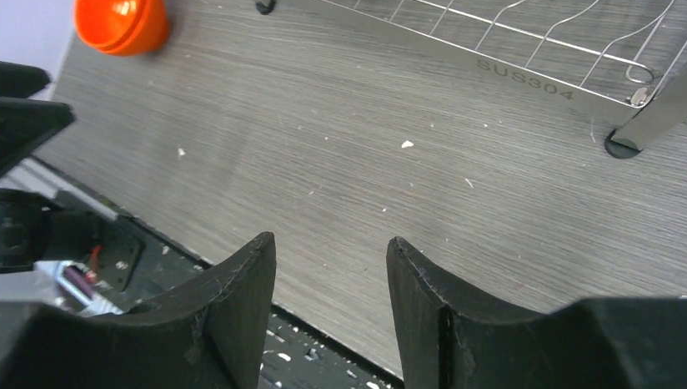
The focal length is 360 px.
Looking through the camera, the spot at column 318, row 335 is about thirty-four centimetres away.
The real-world distance between the spot at column 318, row 335 and the spot at column 20, row 77 is approximately thirty-two centimetres.
The range from the camera to the spot at column 520, row 288 is twenty-eight centimetres.
The depth at the spot at column 249, row 352 is ten centimetres.
From where the picture was taken, the spot at column 97, row 179 is about forty-nine centimetres away.
Measured from the camera, the spot at column 163, row 32 is forty-six centimetres away.
The spot at column 20, row 77 is at a depth of twenty-six centimetres.
The camera sees the spot at column 571, row 369 at a depth of four centimetres.
